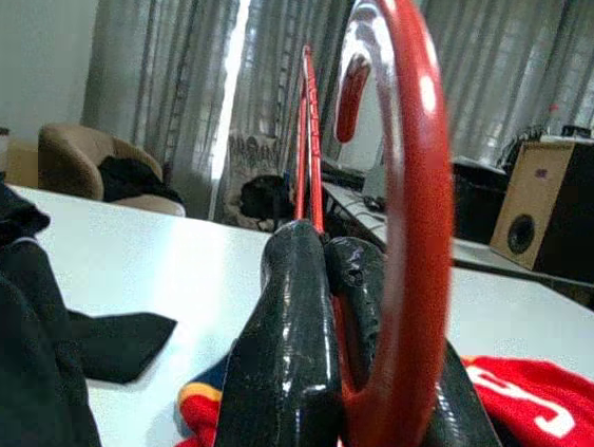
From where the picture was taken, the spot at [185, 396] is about 11.0 in away.
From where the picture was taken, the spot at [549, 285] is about 43.1 in away.
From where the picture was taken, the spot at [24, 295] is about 11.6 in away.
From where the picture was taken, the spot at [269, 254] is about 3.2 in away.
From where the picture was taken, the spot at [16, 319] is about 10.1 in away.
